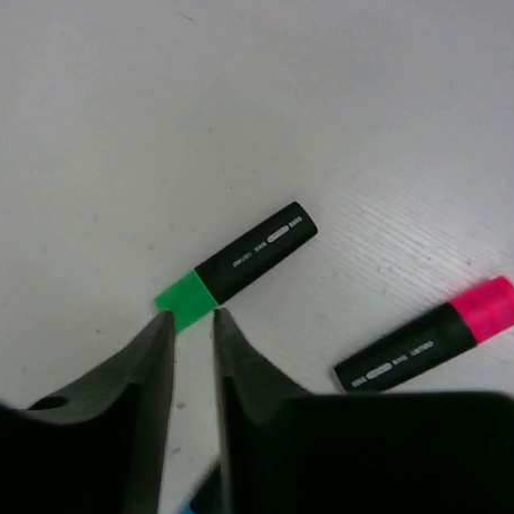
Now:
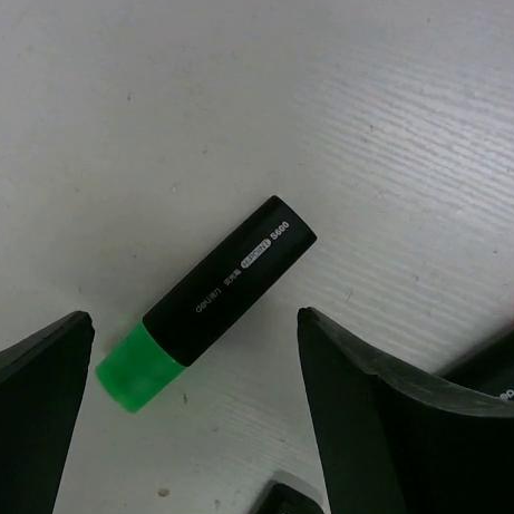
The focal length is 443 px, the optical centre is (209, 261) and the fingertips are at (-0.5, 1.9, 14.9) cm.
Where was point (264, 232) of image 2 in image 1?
[285, 221]
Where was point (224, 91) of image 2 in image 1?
[272, 136]
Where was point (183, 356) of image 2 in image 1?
[218, 295]
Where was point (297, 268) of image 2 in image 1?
[302, 251]
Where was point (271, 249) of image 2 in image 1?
[288, 233]
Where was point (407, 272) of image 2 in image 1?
[373, 264]
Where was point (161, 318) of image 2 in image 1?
[208, 267]
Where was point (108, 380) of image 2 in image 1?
[163, 307]
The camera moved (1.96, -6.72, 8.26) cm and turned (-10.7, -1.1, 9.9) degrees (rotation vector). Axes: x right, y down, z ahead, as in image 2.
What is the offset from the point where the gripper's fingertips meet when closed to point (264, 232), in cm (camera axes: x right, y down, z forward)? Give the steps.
Match in image 1: (285, 221)
Lens distortion: small
With the camera's turn undone = (285, 221) rotated by (10.7, 1.1, -9.9) degrees = (281, 121)
Parallax in y = 121 − 232 = -111 px
Pixels from centre = 121 − 261 = -140 px
Depth = (focal length × move down − pixels from centre × move ahead) / parallax = (443 × (-6.72) − (-140) × 8.26) / (-111) = (-2976.96 − (-1156.4)) / (-111) = -1820.56 / (-111) = 16.4 cm
Right of the camera = (x − centre x) × depth / focal length = (264 − 209) × 16.4 / 443 = 2.0 cm
Down from the camera = (y − centre y) × depth / focal length = (232 − 261) × 16.4 / 443 = -1.1 cm
From the fingertips = (right, down, depth) − fingertips = (2.0, -1.1, 16.4) − (-0.5, 1.9, 14.9) = (2.5, -3.0, 1.5) cm
Between the fingers? no
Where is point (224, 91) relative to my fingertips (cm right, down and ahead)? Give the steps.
Match in image 1: (272, 136)
Lens distortion: small
With the camera's turn undone = (272, 136) rotated by (10.7, 1.1, -9.9) degrees = (254, 30)
Parallax in y = 30 − 91 = -61 px
Pixels from centre = 30 − 261 = -231 px
Depth = (focal length × move down − pixels from centre × move ahead) / parallax = (443 × (-6.72) − (-231) × 8.26) / (-61) = (-2976.96 − (-1908.06)) / (-61) = -1068.9 / (-61) = 17.5 cm
Right of the camera = (x − centre x) × depth / focal length = (224 − 209) × 17.5 / 443 = 0.6 cm
Down from the camera = (y − centre y) × depth / focal length = (91 − 261) × 17.5 / 443 = -6.7 cm
From the fingertips = (right, down, depth) − fingertips = (0.6, -6.7, 17.5) − (-0.5, 1.9, 14.9) = (1.1, -8.6, 2.6) cm
Between the fingers? no
